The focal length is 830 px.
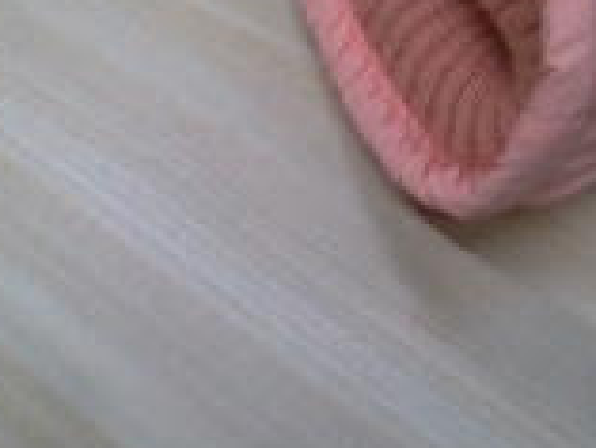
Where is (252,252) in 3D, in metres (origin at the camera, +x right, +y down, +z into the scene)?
(-0.008, 0.005, 0.146)

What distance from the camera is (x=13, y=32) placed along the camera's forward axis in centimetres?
17.0

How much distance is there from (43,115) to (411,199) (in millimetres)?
72

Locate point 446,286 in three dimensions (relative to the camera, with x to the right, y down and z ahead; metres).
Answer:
(0.025, 0.011, 0.145)

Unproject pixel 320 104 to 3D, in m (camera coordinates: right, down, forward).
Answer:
(0.004, -0.023, 0.164)

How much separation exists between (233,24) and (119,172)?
43 millimetres

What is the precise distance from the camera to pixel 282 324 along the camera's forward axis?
0.139 meters

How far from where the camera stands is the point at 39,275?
14.1cm

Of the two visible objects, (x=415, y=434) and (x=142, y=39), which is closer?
(x=415, y=434)

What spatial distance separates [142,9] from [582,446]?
120mm

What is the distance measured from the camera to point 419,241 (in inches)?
5.87

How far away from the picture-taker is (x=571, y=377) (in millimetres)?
138

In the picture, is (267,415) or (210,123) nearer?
(267,415)

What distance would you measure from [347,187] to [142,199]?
0.038 m

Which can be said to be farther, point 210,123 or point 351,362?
point 210,123

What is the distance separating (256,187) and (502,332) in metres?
0.050

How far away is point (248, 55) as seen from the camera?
170mm

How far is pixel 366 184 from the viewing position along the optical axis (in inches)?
6.10

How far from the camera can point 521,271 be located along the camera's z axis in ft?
0.484

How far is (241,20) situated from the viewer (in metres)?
0.175

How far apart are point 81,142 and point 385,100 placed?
5.7 cm
